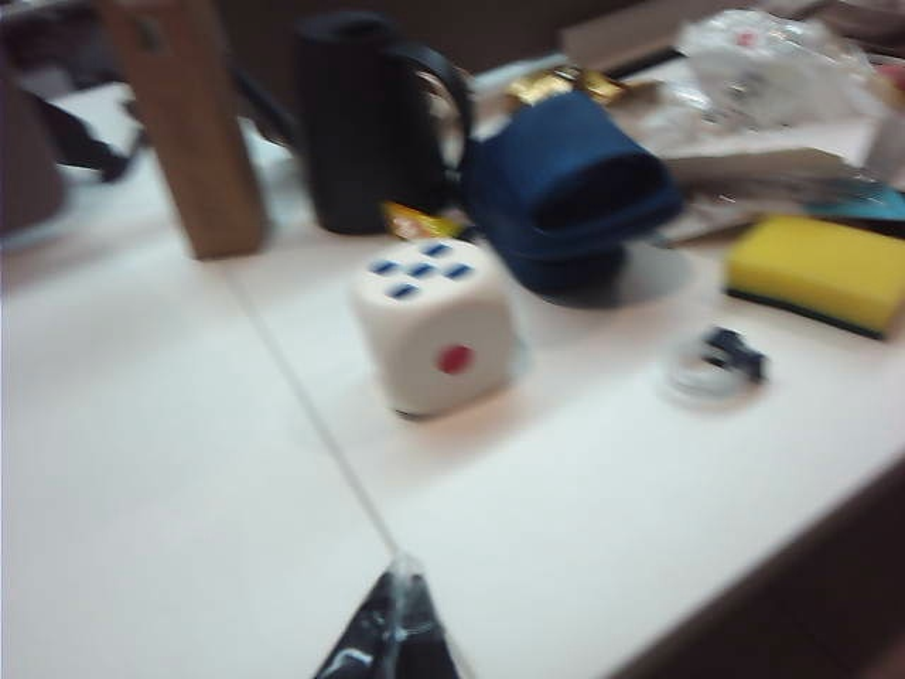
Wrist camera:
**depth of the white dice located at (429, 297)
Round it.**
Around 35 cm.

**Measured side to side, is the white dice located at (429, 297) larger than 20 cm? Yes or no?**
no

